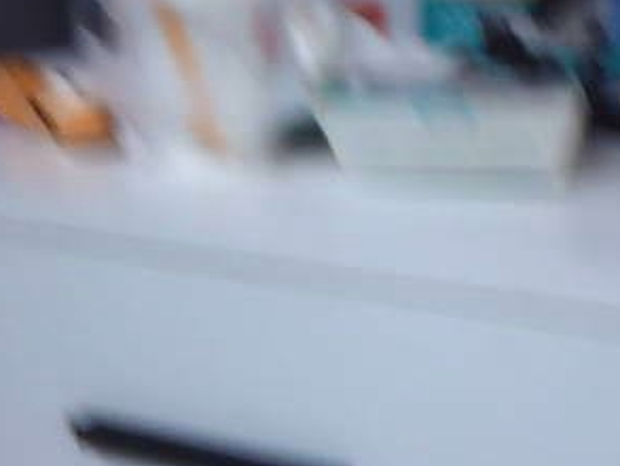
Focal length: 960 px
Seen from the camera, the spot at (62, 22) lies at a depth of 115.5 centimeters.
In terms of distance to the camera, between the spot at (191, 168) and the spot at (343, 320) the larger belongs to the spot at (191, 168).
Comparing the spot at (443, 242) with the spot at (56, 198), the object at greater depth is the spot at (56, 198).
The estimated distance from the spot at (350, 375) to the spot at (343, 320) is 2.5 centimeters.
